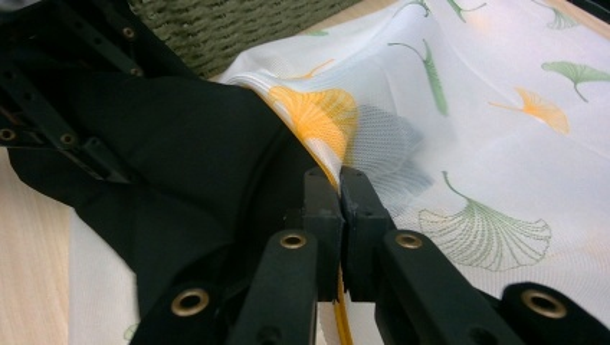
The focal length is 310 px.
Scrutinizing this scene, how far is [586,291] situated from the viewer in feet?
0.58

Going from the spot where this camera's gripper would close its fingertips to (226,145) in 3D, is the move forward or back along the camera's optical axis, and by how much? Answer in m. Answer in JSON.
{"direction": "forward", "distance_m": 0.062}

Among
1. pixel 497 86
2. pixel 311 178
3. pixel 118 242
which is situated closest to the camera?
pixel 311 178

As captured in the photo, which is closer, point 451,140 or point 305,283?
point 305,283

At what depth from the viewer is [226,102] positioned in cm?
17.9

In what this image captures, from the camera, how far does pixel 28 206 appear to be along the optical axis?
22.4 cm

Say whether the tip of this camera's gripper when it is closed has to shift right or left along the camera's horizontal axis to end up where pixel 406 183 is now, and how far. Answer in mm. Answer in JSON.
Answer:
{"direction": "right", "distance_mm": 61}

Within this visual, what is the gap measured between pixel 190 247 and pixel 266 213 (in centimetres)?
4.6

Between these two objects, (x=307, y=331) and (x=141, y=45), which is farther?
(x=141, y=45)

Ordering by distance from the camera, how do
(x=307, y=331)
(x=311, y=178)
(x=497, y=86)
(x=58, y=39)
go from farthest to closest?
(x=497, y=86), (x=58, y=39), (x=311, y=178), (x=307, y=331)

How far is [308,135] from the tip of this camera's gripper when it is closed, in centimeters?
3.5

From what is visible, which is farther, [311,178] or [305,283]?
[311,178]

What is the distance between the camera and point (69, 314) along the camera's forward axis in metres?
0.19

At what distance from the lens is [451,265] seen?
65mm

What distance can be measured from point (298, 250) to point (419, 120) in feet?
0.60

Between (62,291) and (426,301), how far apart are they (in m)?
0.23

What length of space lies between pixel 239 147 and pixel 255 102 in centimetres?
2.8

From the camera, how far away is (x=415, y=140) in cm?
21.8

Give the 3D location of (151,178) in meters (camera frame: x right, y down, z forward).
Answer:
(-0.088, 0.003, 0.180)

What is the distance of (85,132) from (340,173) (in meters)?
0.14

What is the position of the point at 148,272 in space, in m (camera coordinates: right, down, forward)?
(-0.087, 0.056, 0.174)

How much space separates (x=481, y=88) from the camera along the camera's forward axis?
0.838ft

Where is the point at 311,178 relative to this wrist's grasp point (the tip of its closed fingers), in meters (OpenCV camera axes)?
(-0.006, -0.006, -0.002)

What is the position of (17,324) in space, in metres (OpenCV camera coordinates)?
(-0.172, 0.091, 0.187)

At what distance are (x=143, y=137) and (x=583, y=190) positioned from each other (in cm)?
28.4

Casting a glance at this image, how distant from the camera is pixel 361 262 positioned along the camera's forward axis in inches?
3.19

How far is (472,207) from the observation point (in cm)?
20.5
